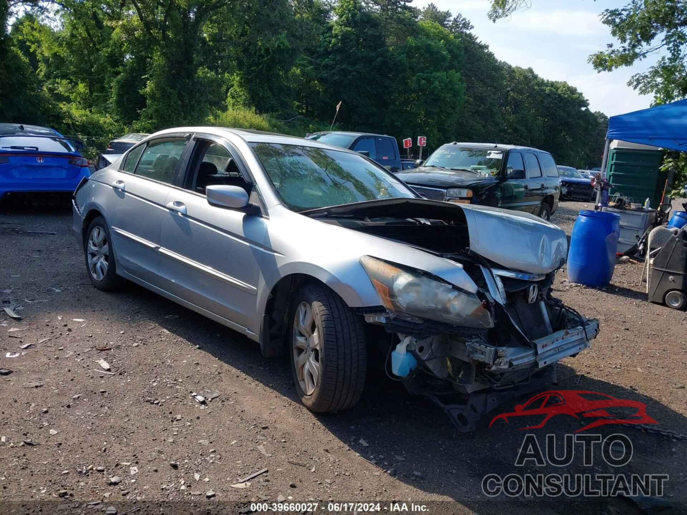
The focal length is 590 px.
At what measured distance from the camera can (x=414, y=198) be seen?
165 inches

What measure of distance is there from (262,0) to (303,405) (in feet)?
86.5

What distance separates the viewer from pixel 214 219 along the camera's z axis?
434 cm

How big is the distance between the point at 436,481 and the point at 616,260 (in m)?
9.00

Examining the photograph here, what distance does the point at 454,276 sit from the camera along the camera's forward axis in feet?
10.5

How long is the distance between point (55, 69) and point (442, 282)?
43.0 meters

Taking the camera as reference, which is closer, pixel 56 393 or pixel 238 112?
pixel 56 393

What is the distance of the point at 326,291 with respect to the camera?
3484 millimetres

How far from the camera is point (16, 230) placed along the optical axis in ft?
29.2

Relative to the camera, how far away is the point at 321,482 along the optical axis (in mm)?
2975

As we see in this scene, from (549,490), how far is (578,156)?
78.5 metres

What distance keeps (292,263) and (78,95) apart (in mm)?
35964

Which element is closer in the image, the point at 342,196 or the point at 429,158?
the point at 342,196

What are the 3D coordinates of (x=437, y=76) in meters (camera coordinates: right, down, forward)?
(7.60, -14.67, 47.75)

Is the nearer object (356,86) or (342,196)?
(342,196)

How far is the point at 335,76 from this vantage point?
4384cm

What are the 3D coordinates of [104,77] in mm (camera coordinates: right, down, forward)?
(-13435, -10134, 33188)

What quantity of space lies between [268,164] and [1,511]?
9.02 ft

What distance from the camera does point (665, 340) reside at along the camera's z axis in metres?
6.10

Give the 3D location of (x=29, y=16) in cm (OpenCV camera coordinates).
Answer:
(-1466, -1125, 2758)

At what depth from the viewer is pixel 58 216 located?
1053cm

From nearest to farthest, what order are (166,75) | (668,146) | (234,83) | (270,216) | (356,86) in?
1. (270,216)
2. (668,146)
3. (166,75)
4. (234,83)
5. (356,86)

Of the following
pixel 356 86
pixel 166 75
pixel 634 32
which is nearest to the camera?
pixel 634 32
